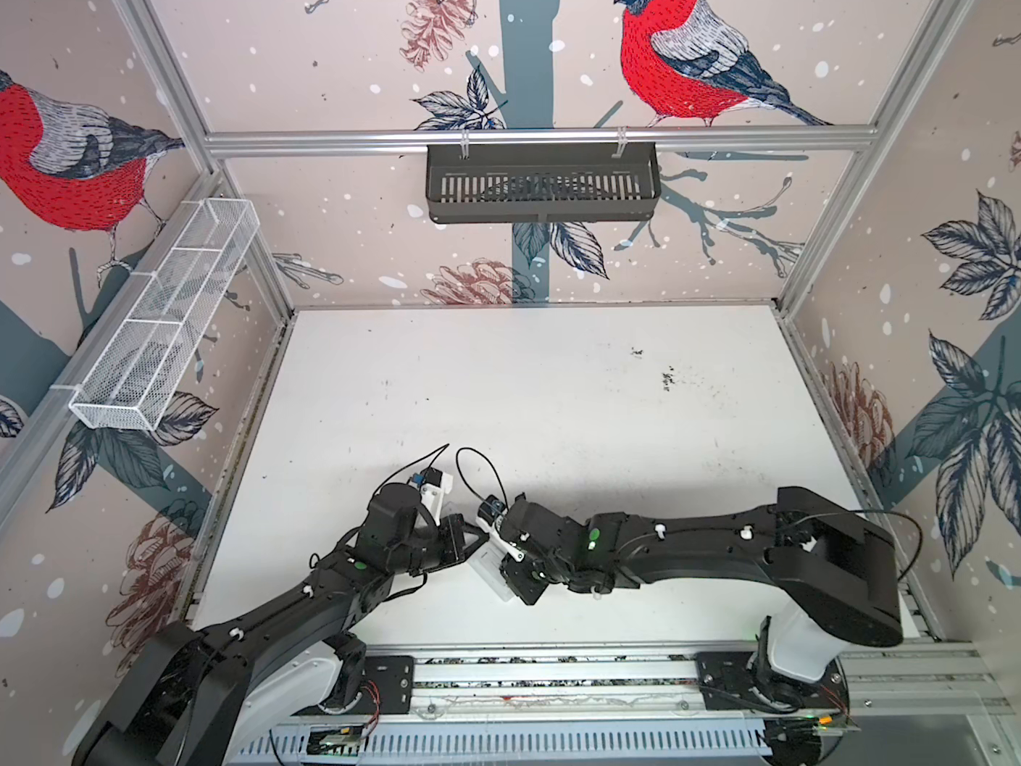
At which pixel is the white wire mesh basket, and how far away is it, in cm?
(132, 376), 72.9 cm
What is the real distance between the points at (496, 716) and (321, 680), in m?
0.259
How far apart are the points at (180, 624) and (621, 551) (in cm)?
42.9
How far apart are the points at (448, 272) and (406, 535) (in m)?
0.687
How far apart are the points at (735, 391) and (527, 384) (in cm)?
43.0
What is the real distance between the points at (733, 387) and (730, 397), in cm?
3.3
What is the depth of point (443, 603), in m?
0.833
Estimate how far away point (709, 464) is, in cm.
97.5
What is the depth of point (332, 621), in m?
0.587
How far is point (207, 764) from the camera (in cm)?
43.0
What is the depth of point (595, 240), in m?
1.174
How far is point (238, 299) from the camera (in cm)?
112.0
